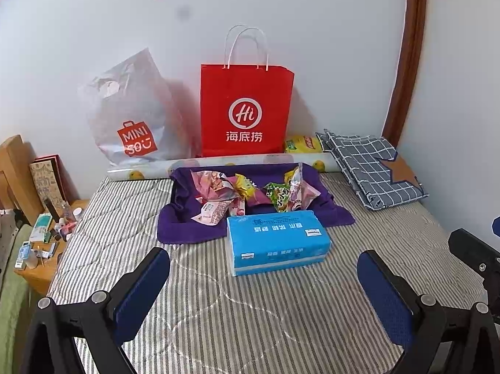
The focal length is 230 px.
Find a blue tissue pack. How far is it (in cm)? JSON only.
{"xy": [268, 241], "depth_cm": 32.7}
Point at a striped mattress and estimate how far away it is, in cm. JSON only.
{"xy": [278, 340], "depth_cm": 24.8}
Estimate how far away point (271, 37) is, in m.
0.535
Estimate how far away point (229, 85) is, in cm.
50.2
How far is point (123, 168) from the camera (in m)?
0.500
